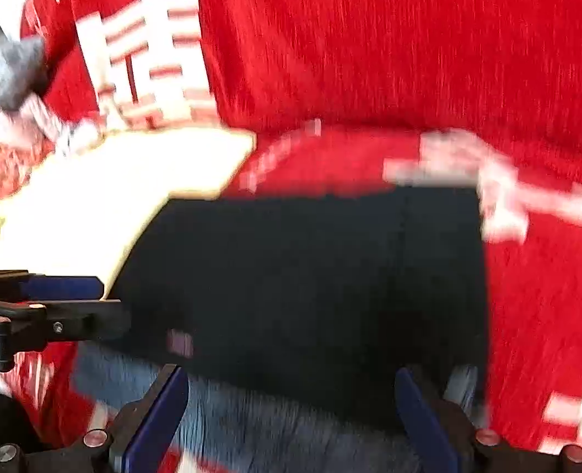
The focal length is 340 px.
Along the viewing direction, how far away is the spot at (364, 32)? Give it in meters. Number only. 0.352
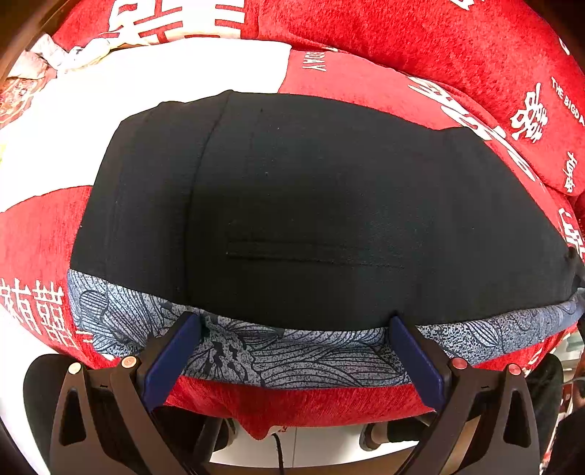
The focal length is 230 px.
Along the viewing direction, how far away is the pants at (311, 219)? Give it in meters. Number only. 0.108
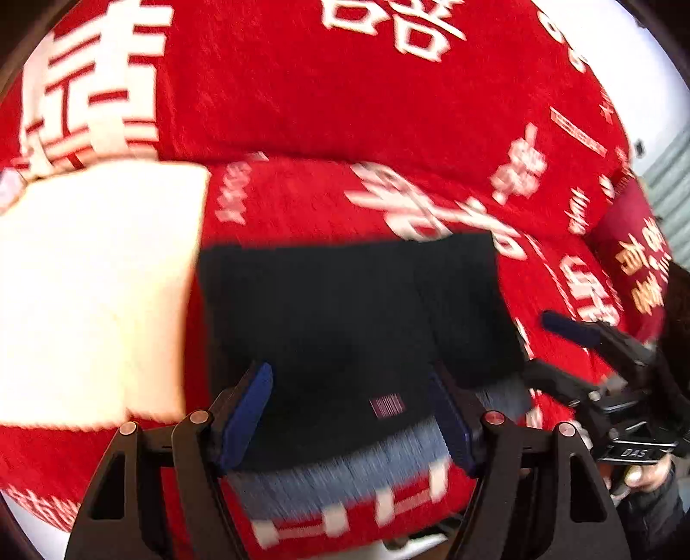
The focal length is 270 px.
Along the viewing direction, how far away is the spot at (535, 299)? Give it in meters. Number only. 0.366
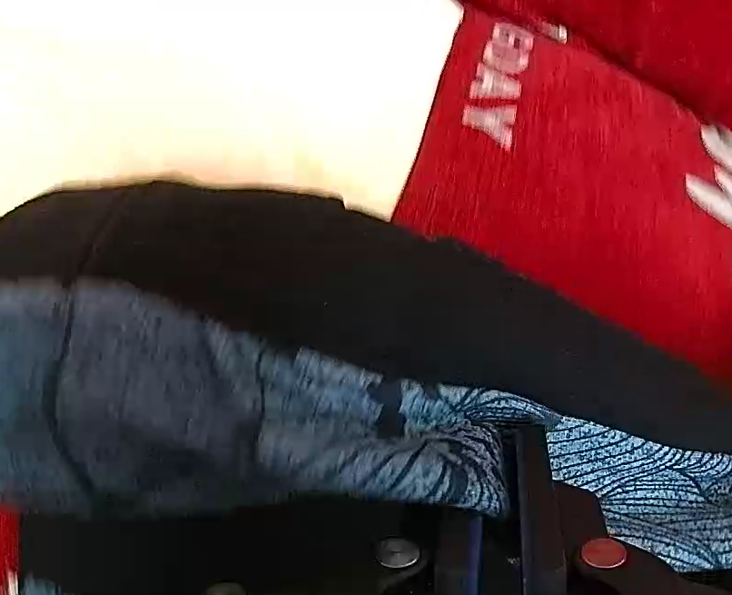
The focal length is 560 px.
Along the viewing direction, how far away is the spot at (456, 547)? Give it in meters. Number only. 0.084
